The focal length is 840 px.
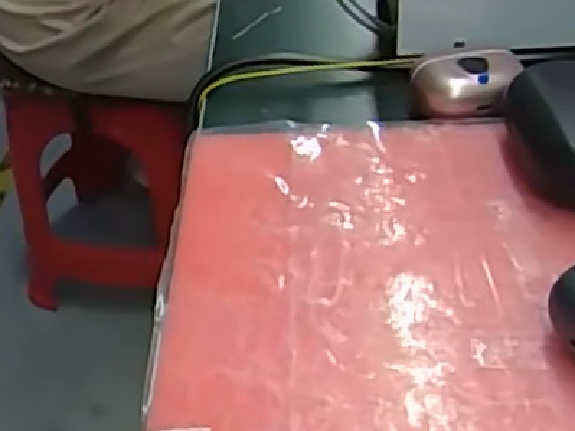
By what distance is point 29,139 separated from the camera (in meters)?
1.19

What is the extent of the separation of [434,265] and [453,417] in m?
0.07

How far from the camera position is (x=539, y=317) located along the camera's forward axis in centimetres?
31.8

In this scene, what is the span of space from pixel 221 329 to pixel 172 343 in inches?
0.79

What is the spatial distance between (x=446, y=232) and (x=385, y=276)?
0.136 feet

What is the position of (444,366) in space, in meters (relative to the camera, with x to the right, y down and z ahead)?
(0.057, 0.055, 0.302)

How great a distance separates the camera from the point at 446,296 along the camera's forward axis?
1.079 ft

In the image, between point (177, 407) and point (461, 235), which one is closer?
point (177, 407)

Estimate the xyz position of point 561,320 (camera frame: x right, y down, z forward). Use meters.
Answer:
(0.098, 0.038, 0.299)

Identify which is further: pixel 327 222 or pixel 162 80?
pixel 162 80

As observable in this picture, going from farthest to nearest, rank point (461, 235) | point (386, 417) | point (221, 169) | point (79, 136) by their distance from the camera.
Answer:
point (79, 136), point (221, 169), point (461, 235), point (386, 417)

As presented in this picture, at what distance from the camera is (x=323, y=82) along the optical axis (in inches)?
19.01

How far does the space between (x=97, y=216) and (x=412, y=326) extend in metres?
1.22

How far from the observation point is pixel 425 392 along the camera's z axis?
0.967ft

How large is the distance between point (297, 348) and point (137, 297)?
990 millimetres

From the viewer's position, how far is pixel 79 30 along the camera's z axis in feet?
3.18

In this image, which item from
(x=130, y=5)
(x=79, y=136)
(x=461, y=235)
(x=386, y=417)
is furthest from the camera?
(x=79, y=136)

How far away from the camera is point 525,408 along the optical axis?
289 mm

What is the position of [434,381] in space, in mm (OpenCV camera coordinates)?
(53, 59, 298)

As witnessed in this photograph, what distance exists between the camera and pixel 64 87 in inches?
42.18

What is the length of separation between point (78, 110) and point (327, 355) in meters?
0.88

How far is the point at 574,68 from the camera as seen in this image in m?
0.41

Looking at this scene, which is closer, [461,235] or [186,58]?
[461,235]
